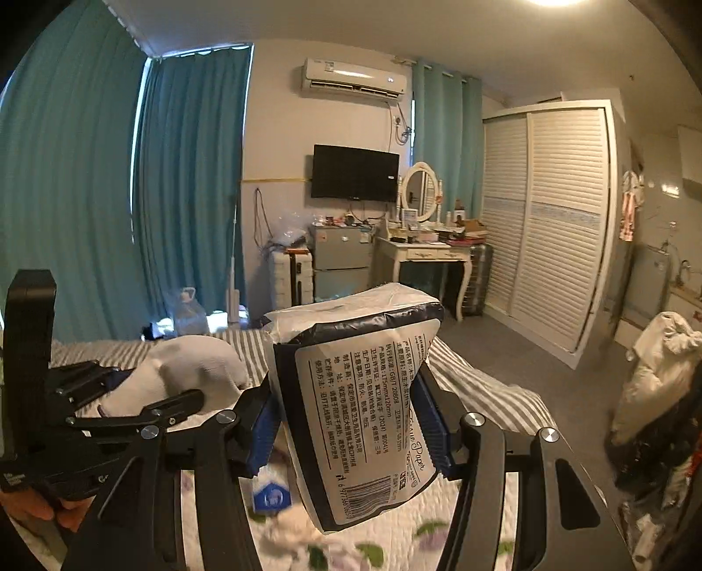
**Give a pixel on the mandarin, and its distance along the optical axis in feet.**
I can't answer that: there isn't a mandarin in the photo.

**Find the depth of the wardrobe.**
5.4 ft

**Of point (346, 350) and point (268, 80), which lies nearer to the camera?**
Point (346, 350)

**Give me the depth of point (435, 251).**
6.8 ft

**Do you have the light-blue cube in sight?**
No

**Give the pixel coordinates of the dressing table.**
(421, 259)

